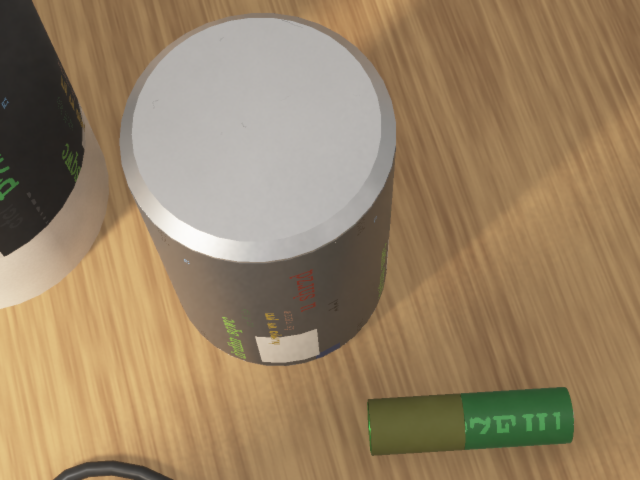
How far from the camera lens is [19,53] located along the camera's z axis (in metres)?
0.311

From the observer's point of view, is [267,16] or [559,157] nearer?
[267,16]

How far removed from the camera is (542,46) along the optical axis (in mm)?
438

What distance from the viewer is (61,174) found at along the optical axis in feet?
1.197

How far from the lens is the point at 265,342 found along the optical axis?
365 millimetres

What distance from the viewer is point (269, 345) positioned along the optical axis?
0.368m

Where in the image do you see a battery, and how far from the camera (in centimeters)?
(470, 421), 36.9 centimeters

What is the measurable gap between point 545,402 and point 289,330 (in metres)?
0.086

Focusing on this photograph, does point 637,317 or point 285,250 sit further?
point 637,317

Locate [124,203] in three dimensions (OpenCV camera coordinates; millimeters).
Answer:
(-71, -13, 419)

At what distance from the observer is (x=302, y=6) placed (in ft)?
1.468

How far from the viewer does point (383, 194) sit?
1.012 feet

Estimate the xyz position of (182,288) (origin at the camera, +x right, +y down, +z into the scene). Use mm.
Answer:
(-41, 15, 349)

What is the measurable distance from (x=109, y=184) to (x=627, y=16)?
0.205 m

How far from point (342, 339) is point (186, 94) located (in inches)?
4.45

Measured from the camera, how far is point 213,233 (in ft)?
0.969

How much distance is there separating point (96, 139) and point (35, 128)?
0.092m

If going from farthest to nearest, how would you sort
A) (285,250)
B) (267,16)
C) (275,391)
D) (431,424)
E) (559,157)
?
(559,157)
(275,391)
(431,424)
(267,16)
(285,250)
